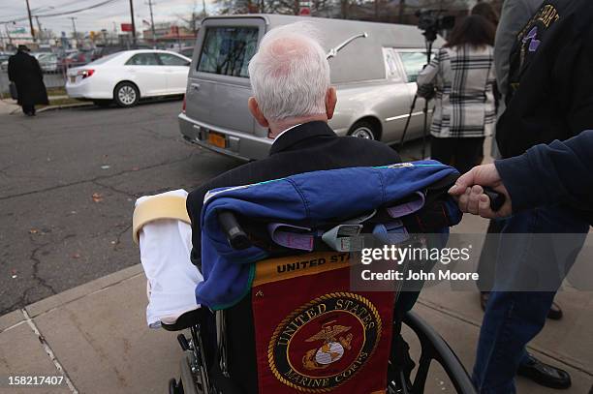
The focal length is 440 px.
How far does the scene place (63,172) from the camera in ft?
19.1

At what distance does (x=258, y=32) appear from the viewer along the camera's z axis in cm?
464

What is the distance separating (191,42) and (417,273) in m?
51.6

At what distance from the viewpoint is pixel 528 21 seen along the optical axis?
194 centimetres

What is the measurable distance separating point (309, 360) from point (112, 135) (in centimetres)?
792

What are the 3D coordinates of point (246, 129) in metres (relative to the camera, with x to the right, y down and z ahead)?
(-0.54, -0.73, 4.76)

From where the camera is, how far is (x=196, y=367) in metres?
1.64

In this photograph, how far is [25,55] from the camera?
1071 centimetres

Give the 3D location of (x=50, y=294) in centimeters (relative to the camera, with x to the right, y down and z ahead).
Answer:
(-169, 67, 302)

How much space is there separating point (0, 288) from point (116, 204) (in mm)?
1714

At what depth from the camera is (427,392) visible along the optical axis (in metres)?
2.12

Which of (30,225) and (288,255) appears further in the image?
(30,225)

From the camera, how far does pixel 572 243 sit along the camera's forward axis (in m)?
1.80

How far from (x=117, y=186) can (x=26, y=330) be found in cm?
292

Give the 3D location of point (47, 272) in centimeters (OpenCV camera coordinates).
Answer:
(-187, 57, 331)

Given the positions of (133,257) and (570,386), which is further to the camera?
(133,257)

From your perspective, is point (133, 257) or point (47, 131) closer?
point (133, 257)

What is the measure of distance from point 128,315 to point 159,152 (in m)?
4.56

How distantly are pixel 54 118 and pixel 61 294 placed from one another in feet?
29.3

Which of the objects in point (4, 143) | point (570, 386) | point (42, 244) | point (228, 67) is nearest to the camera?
point (570, 386)

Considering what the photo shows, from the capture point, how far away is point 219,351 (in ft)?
4.31

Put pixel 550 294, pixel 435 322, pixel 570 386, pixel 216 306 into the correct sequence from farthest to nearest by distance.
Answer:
pixel 435 322 → pixel 570 386 → pixel 550 294 → pixel 216 306

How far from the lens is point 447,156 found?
365 centimetres
